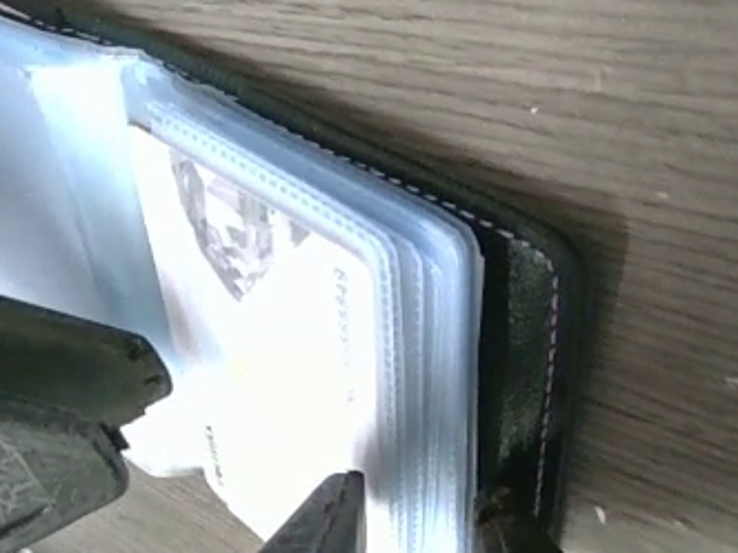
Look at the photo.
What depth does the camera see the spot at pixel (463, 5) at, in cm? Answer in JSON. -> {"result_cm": 11.1}
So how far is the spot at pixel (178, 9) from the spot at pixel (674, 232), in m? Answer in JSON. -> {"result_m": 0.083}
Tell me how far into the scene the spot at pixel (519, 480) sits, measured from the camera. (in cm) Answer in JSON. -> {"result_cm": 13.2}
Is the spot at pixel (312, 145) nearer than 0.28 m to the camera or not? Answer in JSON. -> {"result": true}
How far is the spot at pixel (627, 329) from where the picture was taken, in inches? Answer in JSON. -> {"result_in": 4.5}
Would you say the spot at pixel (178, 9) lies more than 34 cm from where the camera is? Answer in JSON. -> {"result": false}
